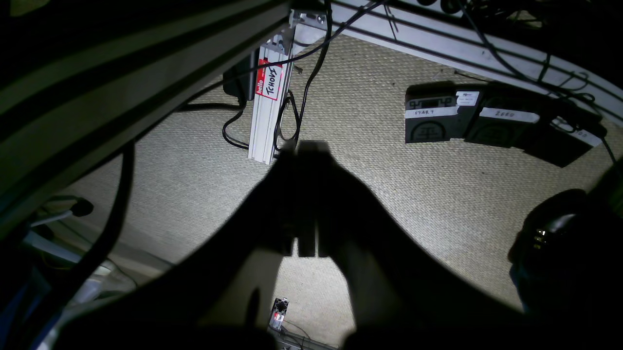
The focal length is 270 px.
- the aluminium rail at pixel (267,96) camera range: 0.574m
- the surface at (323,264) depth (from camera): 1.047m
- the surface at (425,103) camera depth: 0.534m
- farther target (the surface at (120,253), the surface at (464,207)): the surface at (120,253)
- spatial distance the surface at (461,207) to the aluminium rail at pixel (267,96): 0.581m
